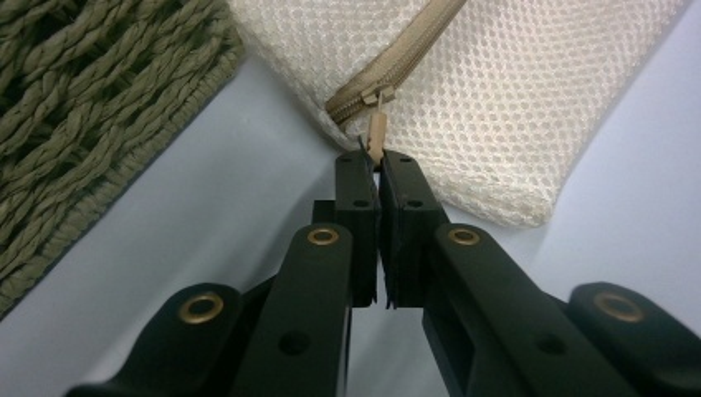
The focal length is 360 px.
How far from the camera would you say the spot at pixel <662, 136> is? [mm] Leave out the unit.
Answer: 127
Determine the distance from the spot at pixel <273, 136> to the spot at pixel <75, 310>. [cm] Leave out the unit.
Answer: 7.6
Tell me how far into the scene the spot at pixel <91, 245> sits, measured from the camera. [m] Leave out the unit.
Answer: 0.105
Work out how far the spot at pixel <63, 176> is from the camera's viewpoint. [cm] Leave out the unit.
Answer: 8.9
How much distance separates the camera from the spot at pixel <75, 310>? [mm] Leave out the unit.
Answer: 99
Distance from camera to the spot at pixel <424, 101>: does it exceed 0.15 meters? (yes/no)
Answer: No.
